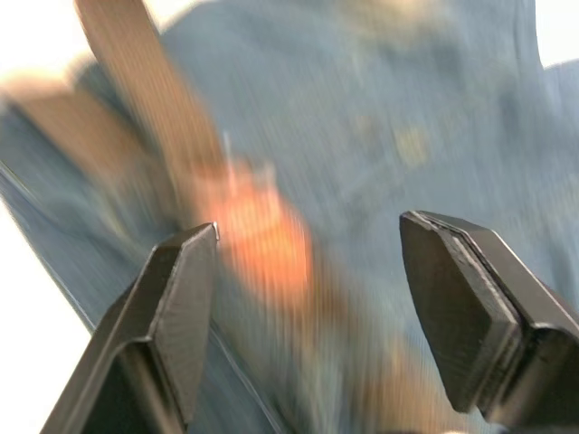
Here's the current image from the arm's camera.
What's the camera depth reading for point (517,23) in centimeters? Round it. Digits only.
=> 31
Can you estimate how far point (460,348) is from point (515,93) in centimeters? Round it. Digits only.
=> 25
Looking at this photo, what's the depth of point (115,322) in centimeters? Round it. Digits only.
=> 6
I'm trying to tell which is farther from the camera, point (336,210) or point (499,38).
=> point (499,38)
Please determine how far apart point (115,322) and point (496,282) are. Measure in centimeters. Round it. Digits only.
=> 7
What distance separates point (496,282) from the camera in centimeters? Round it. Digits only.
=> 7
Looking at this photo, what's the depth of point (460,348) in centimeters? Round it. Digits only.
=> 7
